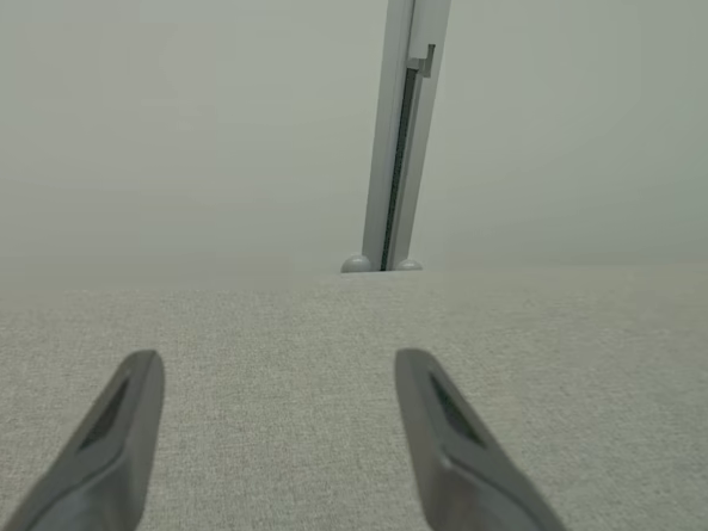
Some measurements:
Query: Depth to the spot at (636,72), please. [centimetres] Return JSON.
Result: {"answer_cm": 76.7}
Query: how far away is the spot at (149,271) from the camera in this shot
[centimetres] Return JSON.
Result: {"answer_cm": 75.7}
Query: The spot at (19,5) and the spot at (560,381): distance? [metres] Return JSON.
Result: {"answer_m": 0.632}
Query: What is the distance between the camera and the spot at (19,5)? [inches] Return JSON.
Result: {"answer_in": 23.7}
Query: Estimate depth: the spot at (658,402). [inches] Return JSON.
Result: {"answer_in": 12.7}
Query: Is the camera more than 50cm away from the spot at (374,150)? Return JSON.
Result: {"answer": true}
